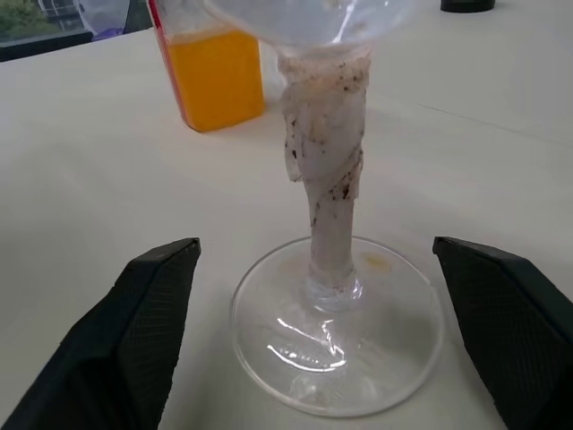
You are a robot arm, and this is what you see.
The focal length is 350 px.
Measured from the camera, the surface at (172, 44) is 20.5 cm away.
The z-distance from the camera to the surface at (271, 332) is 11.1 cm.
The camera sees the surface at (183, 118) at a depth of 25.1 cm.
